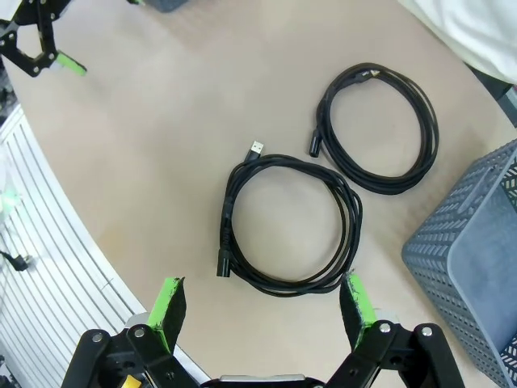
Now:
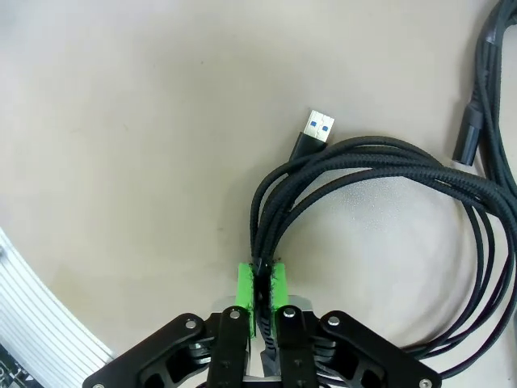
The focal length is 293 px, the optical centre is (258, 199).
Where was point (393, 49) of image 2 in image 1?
[278, 113]
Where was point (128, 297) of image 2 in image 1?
[150, 236]
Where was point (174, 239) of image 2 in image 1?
[181, 199]
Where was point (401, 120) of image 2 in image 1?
[283, 141]
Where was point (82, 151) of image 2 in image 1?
[141, 158]
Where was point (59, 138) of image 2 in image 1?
[129, 152]
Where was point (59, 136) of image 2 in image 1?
[129, 151]
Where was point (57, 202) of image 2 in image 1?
[120, 184]
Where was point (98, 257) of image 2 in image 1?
[138, 213]
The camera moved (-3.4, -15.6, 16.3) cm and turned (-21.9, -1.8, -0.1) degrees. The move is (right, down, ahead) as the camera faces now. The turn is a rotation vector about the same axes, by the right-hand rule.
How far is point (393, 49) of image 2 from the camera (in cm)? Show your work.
In image 1: (278, 113)
Lens distortion: too large to triangulate
Depth by eye ≈ 12.6 cm
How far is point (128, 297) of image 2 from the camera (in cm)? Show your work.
In image 1: (150, 236)
Lens distortion: too large to triangulate
Depth by eye ≈ 18.2 cm
